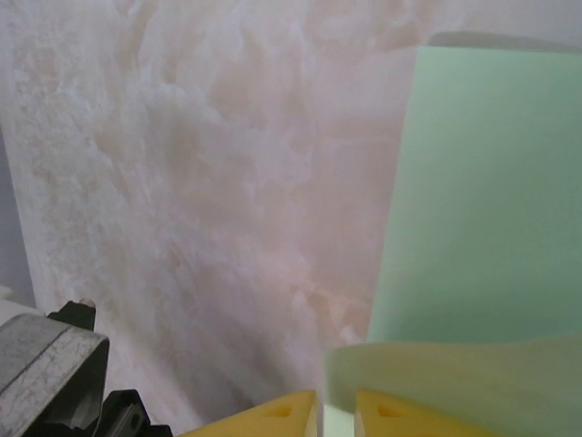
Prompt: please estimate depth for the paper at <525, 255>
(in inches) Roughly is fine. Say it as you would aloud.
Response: three inches

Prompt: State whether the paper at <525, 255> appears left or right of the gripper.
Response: right

